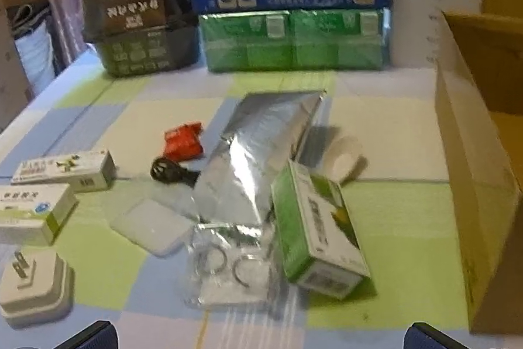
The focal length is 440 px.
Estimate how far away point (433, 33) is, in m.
0.56
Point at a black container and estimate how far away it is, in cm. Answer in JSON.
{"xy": [140, 27], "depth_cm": 60.3}
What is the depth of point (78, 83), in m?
0.69
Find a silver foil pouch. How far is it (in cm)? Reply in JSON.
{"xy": [257, 161], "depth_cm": 40.0}
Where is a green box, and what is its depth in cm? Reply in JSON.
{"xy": [318, 229], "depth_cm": 31.7}
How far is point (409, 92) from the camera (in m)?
0.55
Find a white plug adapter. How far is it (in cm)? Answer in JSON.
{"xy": [35, 287], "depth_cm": 32.5}
